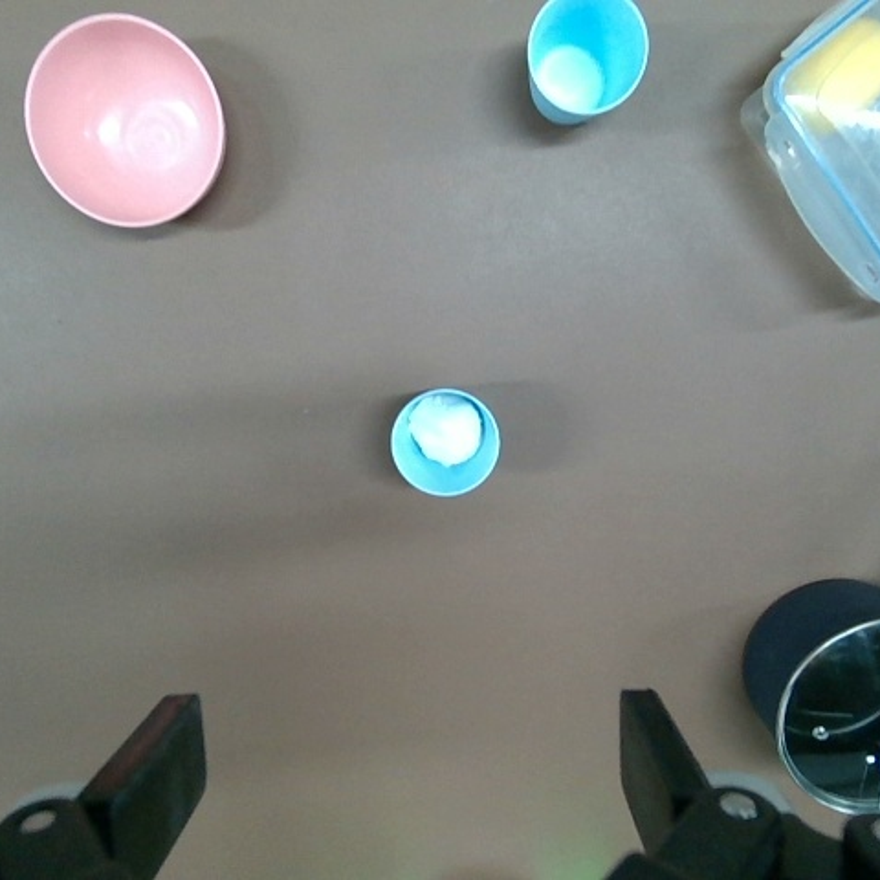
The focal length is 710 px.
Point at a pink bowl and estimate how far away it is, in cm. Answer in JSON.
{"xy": [121, 118], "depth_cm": 52.1}
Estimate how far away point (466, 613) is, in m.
0.62
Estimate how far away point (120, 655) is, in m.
0.63
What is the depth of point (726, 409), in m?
0.57
